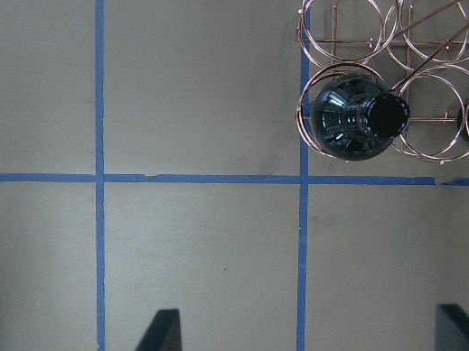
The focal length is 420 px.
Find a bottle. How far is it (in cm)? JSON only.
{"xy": [357, 117], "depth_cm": 26.1}
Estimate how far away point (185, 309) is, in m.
0.508
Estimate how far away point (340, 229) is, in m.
0.498
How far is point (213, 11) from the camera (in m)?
0.488
